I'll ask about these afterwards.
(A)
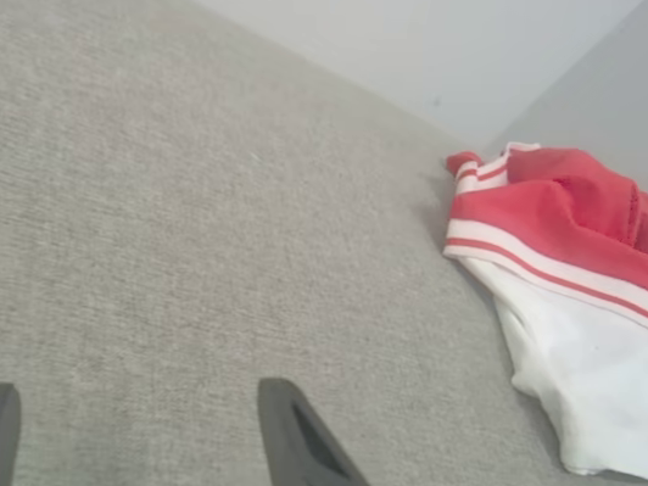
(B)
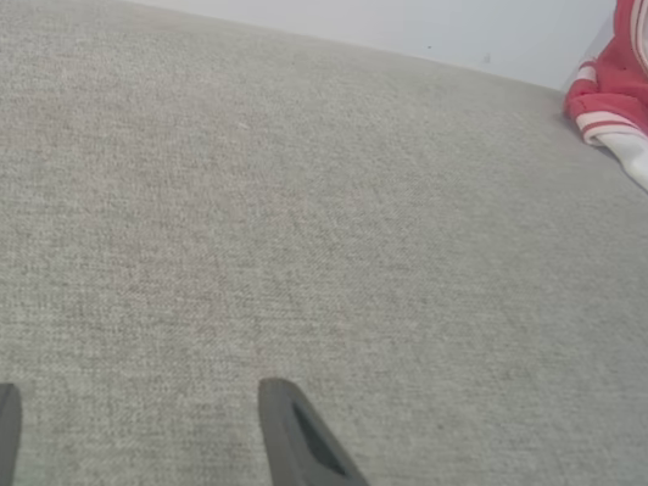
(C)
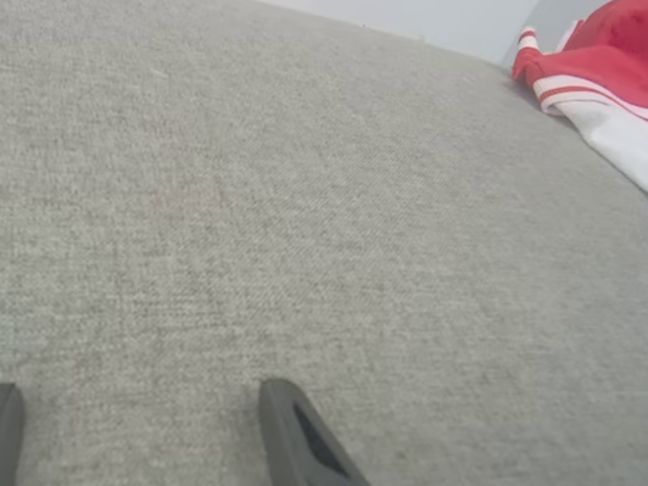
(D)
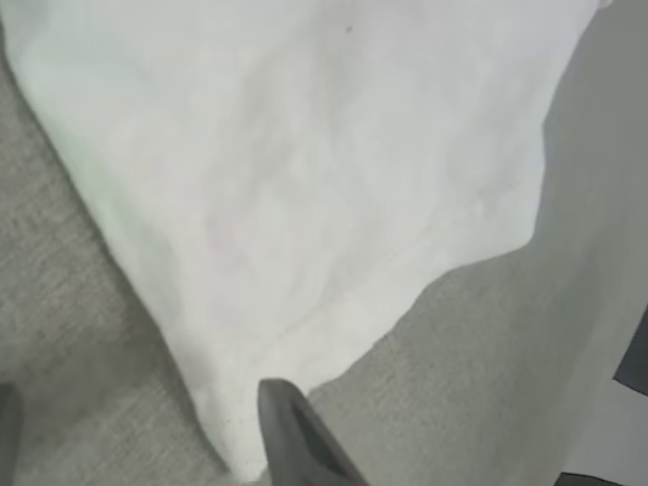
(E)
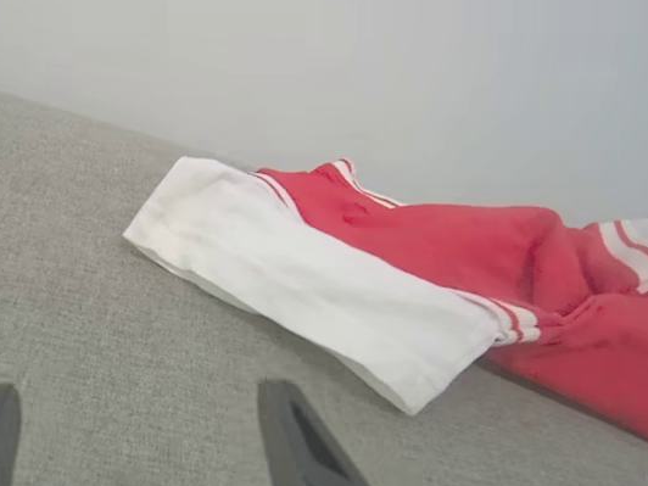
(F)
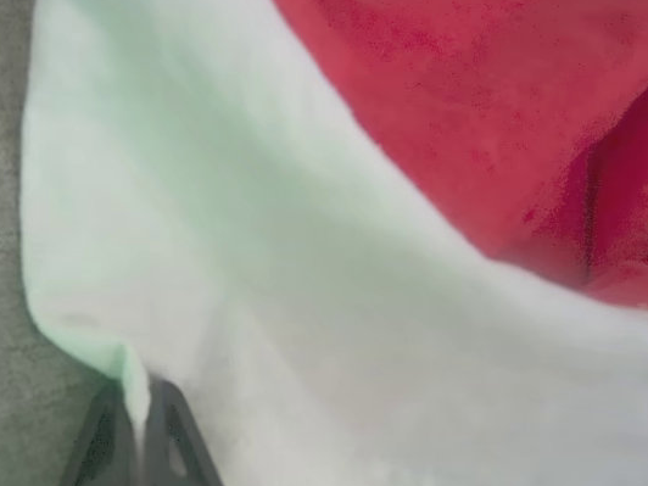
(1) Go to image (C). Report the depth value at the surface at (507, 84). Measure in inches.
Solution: 11.5 in
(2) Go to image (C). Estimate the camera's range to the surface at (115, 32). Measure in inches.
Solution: 7.0 in
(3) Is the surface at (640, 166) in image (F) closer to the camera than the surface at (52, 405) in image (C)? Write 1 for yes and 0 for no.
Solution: 0
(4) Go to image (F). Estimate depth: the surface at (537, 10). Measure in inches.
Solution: 7.5 in
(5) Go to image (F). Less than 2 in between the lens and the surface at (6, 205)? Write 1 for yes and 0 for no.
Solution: 0
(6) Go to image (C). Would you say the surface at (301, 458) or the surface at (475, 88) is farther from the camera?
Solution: the surface at (475, 88)
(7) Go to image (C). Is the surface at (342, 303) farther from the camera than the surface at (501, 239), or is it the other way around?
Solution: the surface at (501, 239)
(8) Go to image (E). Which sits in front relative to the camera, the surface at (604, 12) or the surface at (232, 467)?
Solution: the surface at (232, 467)
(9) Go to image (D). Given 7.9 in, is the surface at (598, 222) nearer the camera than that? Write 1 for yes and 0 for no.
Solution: 0
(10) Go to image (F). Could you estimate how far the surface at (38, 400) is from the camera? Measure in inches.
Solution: 3.5 in
